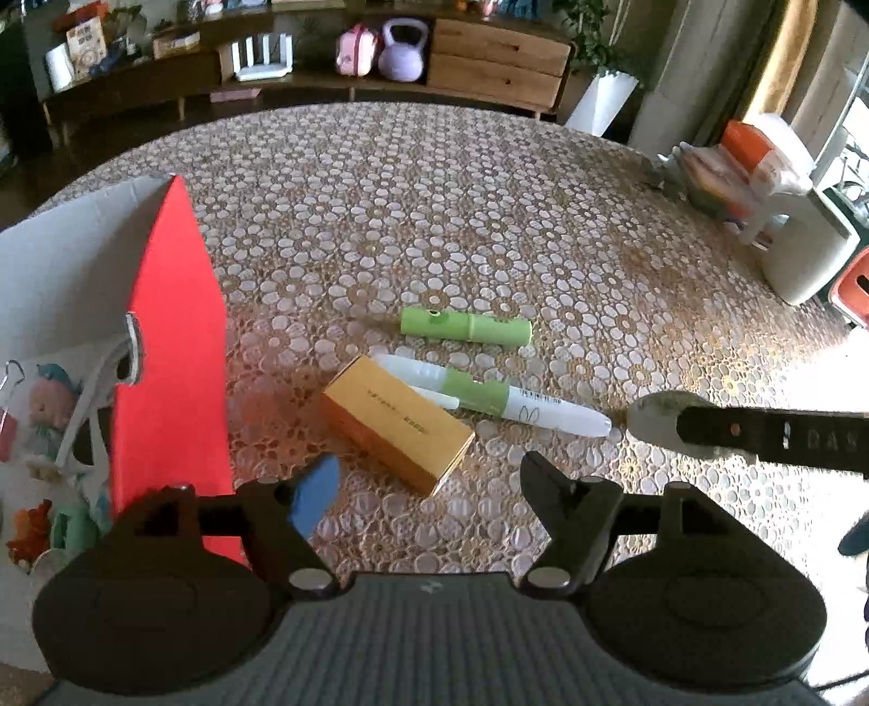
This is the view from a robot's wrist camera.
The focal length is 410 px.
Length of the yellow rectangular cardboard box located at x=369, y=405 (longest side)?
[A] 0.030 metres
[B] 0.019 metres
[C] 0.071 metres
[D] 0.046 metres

C

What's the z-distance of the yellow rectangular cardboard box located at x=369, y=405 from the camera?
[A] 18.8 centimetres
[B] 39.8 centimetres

A

